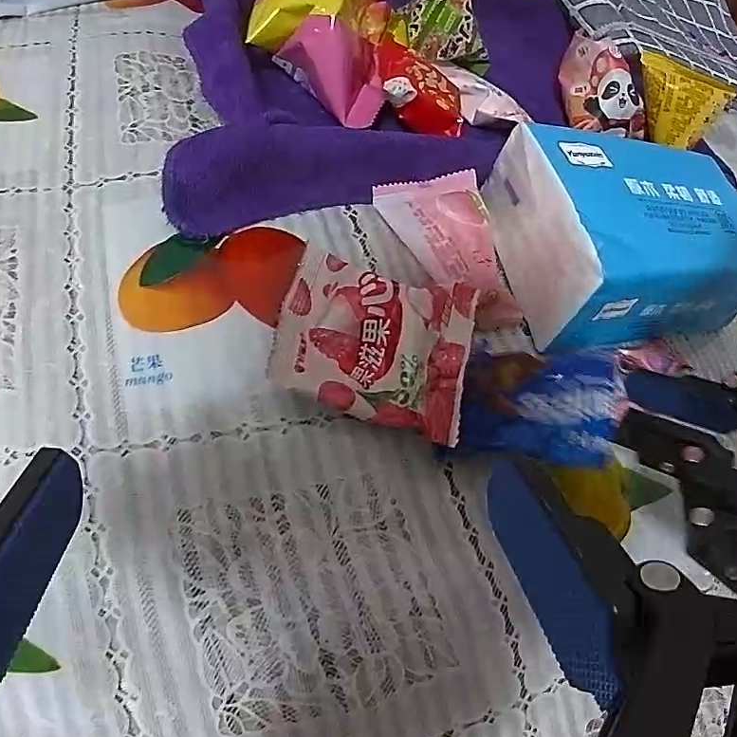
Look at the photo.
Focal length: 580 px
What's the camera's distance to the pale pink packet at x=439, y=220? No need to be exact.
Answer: Around 240 millimeters.
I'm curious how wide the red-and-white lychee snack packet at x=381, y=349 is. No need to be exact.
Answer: Around 68 millimeters.
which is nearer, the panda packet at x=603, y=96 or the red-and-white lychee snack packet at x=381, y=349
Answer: The red-and-white lychee snack packet.
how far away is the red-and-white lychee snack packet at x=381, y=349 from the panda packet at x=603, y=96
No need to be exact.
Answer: Around 246 millimeters.
